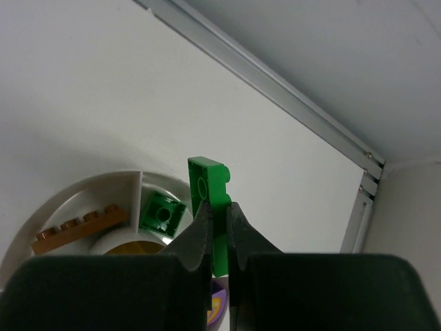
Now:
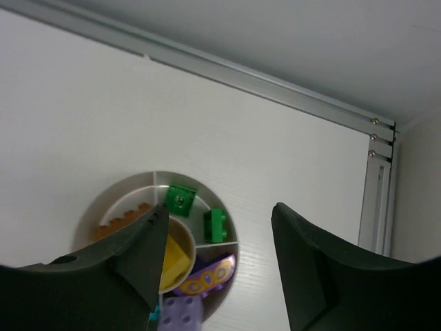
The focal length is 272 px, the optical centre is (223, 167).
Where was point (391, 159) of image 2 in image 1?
[373, 197]
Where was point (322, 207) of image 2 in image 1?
[307, 237]
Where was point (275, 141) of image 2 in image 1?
[274, 153]
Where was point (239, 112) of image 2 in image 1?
[243, 111]
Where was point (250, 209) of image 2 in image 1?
hidden
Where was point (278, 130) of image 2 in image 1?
[279, 142]
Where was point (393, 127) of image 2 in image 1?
[382, 165]
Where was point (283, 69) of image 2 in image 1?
[298, 75]
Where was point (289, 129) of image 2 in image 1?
[291, 144]
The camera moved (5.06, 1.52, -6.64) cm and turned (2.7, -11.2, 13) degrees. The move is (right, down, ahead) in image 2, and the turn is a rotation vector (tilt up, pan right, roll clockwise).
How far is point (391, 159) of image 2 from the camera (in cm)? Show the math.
In image 1: (373, 197)
Lens distortion: small
Corrected for the turn = (373, 197) rotated by (-2.7, 11.2, -13) degrees = (457, 169)
Shift in x = 457 - 391 = 66 px
Pixels from centre = 457 - 223 = 234 px
Depth = (focal length * move right - pixels from centre * move ahead) / shift = (272 * 5.06 - 234 * (-6.64)) / 66 = (1376.32 - (-1553.76)) / 66 = 2930.08 / 66 = 44.4 cm
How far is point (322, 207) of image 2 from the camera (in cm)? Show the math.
In image 1: (307, 237)
Lens distortion: small
Corrected for the turn = (307, 237) rotated by (-2.7, 11.2, -13) degrees = (388, 228)
Shift in x = 388 - 322 = 66 px
Pixels from centre = 388 - 223 = 165 px
Depth = (focal length * move right - pixels from centre * move ahead) / shift = (272 * 5.06 - 165 * (-6.64)) / 66 = (1376.32 - (-1095.6)) / 66 = 2471.92 / 66 = 37.5 cm
